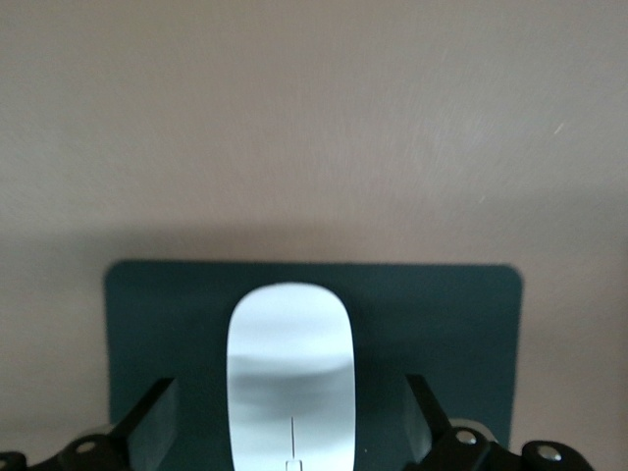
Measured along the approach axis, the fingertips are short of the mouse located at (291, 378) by 0.8 cm.
